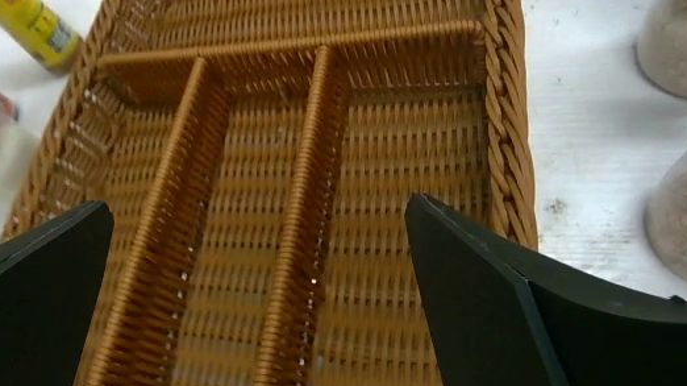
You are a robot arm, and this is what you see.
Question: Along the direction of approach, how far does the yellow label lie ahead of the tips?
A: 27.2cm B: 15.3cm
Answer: A

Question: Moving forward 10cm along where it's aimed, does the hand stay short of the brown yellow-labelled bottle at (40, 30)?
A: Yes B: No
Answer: A

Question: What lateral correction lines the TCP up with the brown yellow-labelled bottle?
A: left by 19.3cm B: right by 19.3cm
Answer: A

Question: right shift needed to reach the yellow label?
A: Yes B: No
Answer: B

